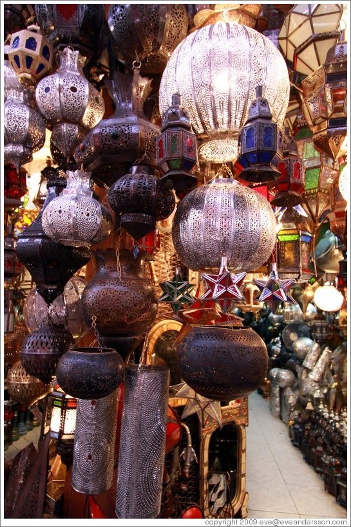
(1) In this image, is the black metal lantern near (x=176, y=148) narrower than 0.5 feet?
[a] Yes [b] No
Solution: [a]
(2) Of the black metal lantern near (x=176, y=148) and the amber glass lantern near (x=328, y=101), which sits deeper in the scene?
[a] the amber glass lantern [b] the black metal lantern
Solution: [a]
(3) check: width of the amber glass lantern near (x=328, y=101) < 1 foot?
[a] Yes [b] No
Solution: [a]
